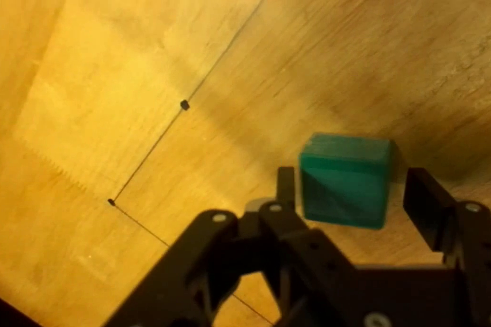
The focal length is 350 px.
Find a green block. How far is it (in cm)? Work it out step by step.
Location: (345, 189)
Edges: (299, 173), (390, 186)
Size in pixels = sqrt((390 - 299)^2 + (186 - 173)^2) = 92 px
Physical size ≈ 4.0 cm
Distance = focal length * physical size / size in pixels = 350 * 4.0 / 92 = 15.2 cm
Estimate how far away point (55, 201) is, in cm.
26.9
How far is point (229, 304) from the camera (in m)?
0.280
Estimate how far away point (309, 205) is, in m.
0.164
